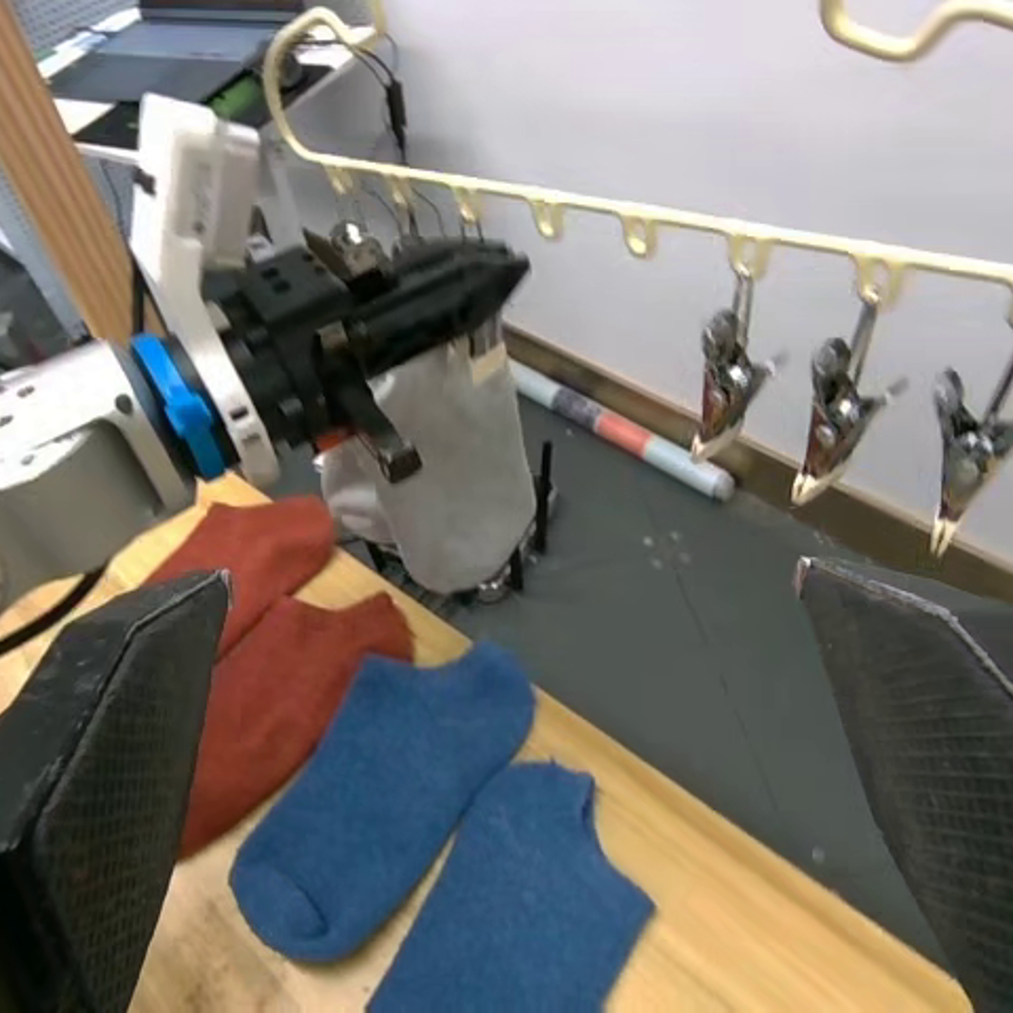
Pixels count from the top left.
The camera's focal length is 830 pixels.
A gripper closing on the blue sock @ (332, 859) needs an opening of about 7.5 cm.
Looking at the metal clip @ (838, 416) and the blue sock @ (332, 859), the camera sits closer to the metal clip.
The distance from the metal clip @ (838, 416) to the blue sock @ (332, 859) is 27.8 cm.
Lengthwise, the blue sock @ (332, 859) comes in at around 17.0 cm.
